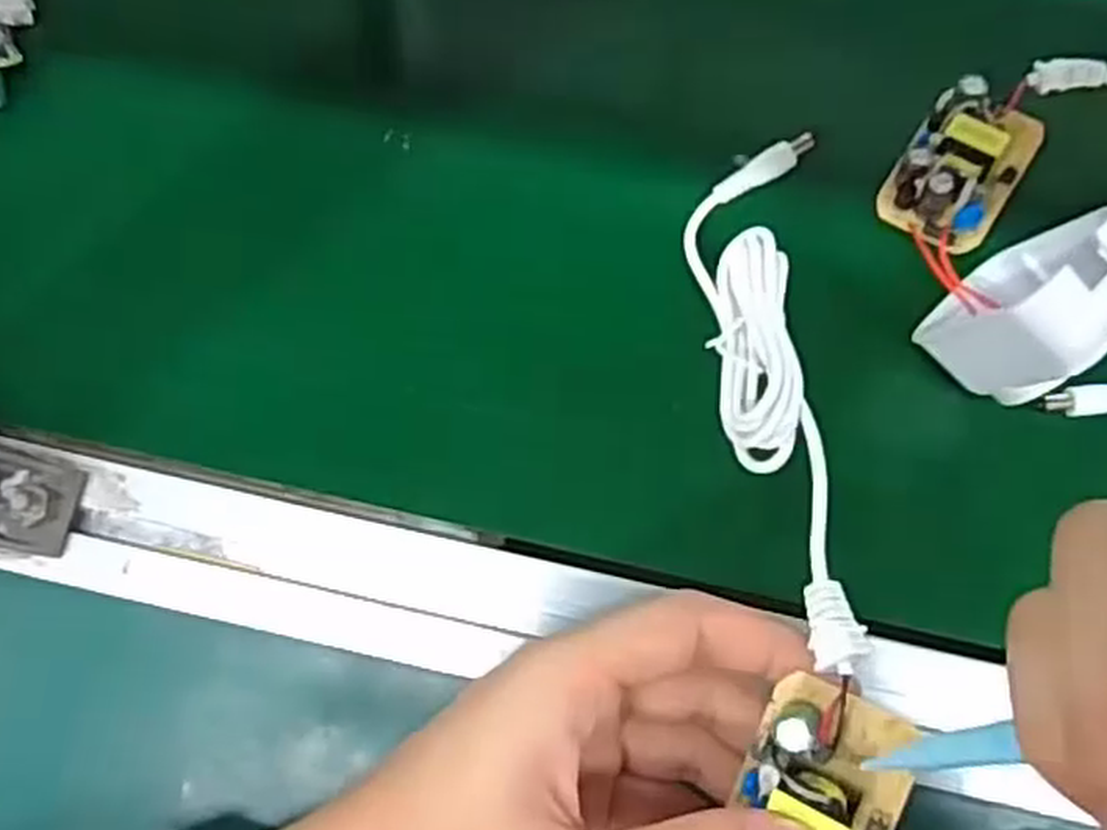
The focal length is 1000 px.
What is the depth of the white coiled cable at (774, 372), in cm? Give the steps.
Opposite edges: (774, 143), (832, 676)
Real size: about 16.2 cm
Size in the image = sqrt((832 - 774)^2 + (676 - 143)^2) = 536 px
Distance from the camera = focal length * real size / size in the image = 1000 * 16.2 / 536 = 30.2 cm
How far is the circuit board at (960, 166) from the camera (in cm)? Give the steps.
Opposite edges: (985, 80), (890, 227)
Real size: about 6.0 cm
Size in the image = sqrt((985 - 890)^2 + (227 - 80)^2) = 175 px
Distance from the camera = focal length * real size / size in the image = 1000 * 6.0 / 175 = 34.3 cm
